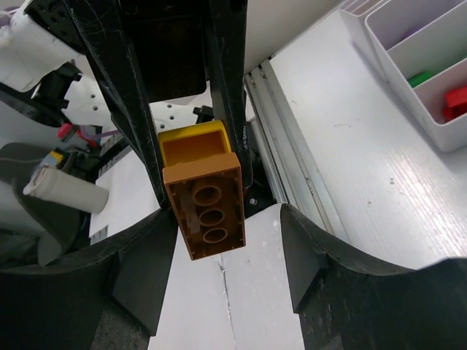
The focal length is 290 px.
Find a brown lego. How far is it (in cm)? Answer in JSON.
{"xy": [203, 187], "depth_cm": 11.9}
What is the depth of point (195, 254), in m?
0.15
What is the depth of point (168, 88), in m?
0.15
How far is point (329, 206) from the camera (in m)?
0.42
